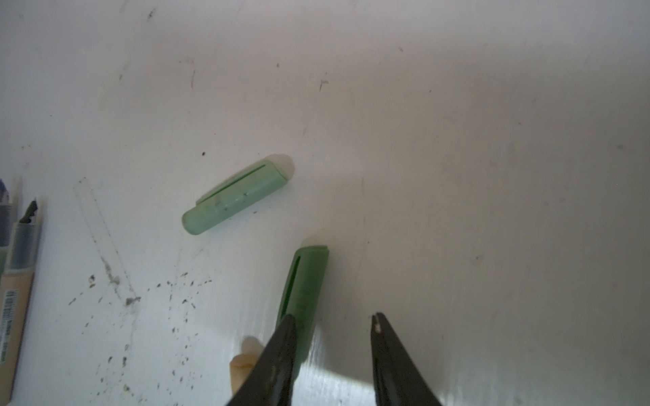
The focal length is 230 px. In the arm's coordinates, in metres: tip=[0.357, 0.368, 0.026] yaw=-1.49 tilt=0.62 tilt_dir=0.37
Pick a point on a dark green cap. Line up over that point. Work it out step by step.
Dark green cap: pixel (306, 280)
Spot straight below the gripper: (338, 314)
Gap right in the image ≈ -0.012 m
Gap up in the image ≈ 0.018 m
Image right, in the arm's axes = (cos(yaw), sin(yaw)) = (cos(-1.49), sin(-1.49)) = (0.081, -0.997)
Image up, in the arm's axes = (-sin(yaw), cos(yaw)) = (0.997, 0.081)
Move = gap right · image right + gap up · image up = -0.012 · (0.081, -0.997) + 0.018 · (0.997, 0.081) = (0.017, 0.013) m
Target = tip + move = (0.357, 0.368) + (0.017, 0.013) = (0.374, 0.381) m
Distance to move = √(0.017² + 0.013²) = 0.021 m
Lined up before the move (within 0.02 m)? 0.021 ≥ 0.02, so no
